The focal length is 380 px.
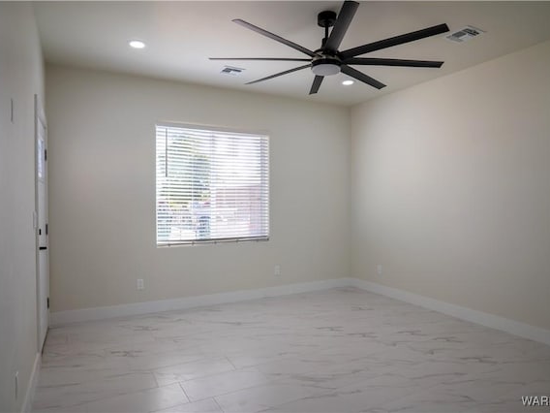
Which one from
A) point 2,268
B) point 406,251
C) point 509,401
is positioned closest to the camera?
point 2,268

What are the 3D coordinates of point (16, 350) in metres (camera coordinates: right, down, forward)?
(-1.43, 0.79, 2.05)

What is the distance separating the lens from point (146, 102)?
181 inches

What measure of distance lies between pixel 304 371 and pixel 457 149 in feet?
10.3

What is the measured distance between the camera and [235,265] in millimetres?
5223

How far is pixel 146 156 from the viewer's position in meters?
4.59

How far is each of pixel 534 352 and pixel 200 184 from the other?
3996 mm

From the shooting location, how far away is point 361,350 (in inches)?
138

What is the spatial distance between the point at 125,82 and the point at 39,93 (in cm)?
134

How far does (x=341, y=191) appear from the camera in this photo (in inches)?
241

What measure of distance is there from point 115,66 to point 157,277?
99.2 inches

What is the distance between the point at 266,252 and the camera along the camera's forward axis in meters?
5.47

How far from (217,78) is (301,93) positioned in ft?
4.34

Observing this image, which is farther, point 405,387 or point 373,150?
point 373,150

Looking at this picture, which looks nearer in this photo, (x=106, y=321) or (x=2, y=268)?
(x=2, y=268)

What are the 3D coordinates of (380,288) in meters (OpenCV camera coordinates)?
(1.56, 1.21, 5.63)

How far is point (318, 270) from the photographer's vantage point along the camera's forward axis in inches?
234

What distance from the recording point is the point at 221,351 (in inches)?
136

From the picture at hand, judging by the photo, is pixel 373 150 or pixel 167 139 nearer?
pixel 167 139

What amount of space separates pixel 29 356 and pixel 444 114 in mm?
4811

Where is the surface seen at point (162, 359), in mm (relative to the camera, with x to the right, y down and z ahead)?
(-983, 1328, 3261)

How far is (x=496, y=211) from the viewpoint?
412cm

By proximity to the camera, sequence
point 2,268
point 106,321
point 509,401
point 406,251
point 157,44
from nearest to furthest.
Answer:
point 2,268 < point 509,401 < point 157,44 < point 106,321 < point 406,251
